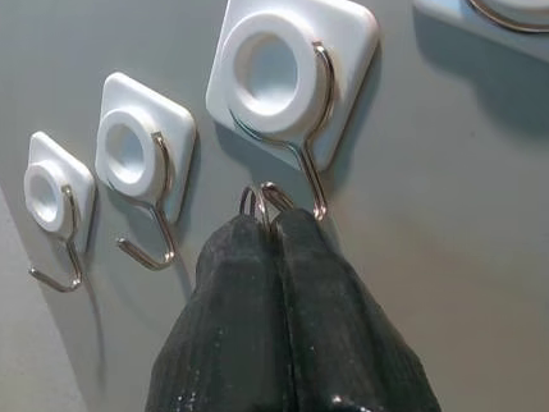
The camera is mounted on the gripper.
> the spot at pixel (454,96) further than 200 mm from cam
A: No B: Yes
A
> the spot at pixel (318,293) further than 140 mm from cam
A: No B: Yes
A
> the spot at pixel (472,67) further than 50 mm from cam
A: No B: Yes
B
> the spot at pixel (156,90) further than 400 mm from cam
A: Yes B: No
B
